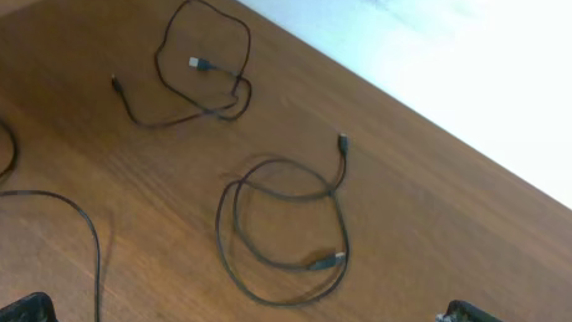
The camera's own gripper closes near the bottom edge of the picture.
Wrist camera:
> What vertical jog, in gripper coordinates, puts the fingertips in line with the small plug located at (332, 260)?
down by 22.1 cm
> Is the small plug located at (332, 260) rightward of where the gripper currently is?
yes
